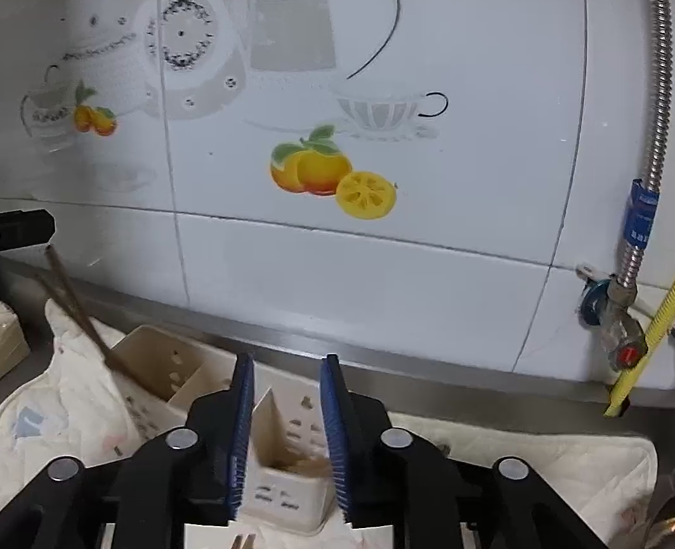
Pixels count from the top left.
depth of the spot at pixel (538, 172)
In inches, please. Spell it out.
ten inches
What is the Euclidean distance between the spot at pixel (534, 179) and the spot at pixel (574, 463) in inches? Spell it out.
eleven inches
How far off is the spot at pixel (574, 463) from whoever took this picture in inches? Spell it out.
twelve inches
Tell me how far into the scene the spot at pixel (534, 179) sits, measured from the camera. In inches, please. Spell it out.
ten inches
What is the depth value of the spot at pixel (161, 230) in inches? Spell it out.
fourteen inches
